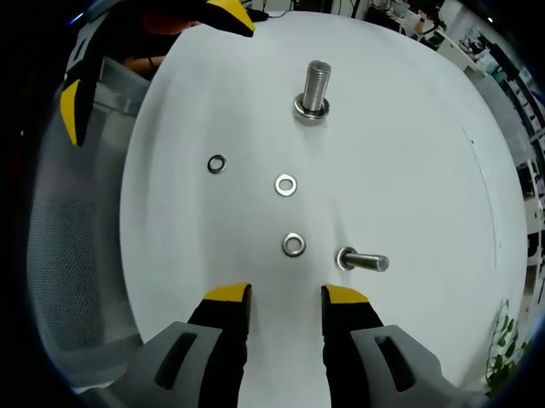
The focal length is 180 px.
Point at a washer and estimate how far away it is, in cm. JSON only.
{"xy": [284, 178], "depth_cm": 15.5}
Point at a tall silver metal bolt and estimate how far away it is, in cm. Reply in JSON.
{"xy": [311, 104], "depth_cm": 14.5}
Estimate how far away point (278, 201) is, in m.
0.151
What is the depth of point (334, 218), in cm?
14.8
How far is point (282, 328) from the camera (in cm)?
12.8
